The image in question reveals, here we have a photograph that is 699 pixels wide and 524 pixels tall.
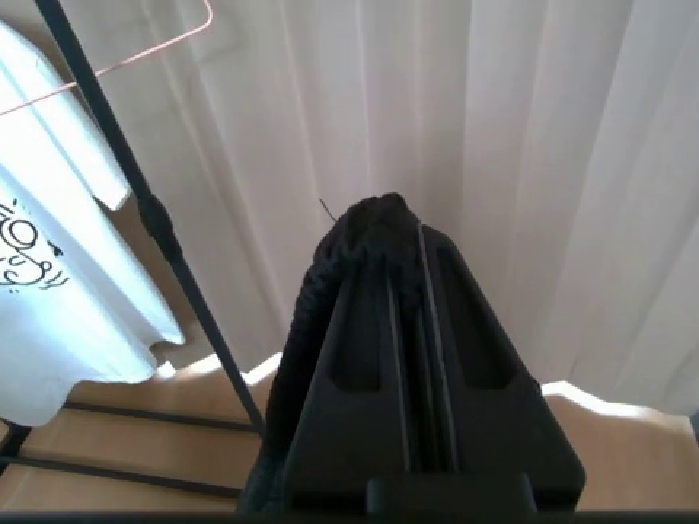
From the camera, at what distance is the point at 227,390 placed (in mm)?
1367

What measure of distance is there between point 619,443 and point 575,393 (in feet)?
0.501

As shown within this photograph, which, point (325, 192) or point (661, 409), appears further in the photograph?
point (661, 409)

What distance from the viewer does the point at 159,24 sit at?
27.38 inches

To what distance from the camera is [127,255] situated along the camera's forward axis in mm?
911

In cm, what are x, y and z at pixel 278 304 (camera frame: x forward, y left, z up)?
(111.6, 16.3, -10.1)

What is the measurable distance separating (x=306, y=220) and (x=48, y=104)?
455 millimetres

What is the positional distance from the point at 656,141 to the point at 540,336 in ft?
1.705

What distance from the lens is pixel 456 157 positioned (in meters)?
0.760

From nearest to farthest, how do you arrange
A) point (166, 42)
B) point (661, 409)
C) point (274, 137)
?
point (166, 42)
point (274, 137)
point (661, 409)

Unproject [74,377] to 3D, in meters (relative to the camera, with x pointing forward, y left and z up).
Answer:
(1.023, 0.582, -0.246)

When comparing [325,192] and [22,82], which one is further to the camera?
[325,192]

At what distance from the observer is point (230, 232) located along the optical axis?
1.012 m

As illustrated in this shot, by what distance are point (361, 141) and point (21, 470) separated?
1.230 m

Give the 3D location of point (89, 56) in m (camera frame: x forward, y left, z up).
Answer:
(0.744, 0.401, 0.319)

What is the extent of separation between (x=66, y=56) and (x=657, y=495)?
137.9 cm

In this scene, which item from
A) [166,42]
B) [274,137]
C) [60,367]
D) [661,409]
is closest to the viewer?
[166,42]

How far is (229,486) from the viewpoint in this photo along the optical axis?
1174mm

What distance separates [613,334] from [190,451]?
3.515 feet

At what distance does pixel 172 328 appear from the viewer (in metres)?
1.069

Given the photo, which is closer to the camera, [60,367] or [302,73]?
[302,73]

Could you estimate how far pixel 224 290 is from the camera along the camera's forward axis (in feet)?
3.710

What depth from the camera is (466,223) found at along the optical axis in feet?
2.807
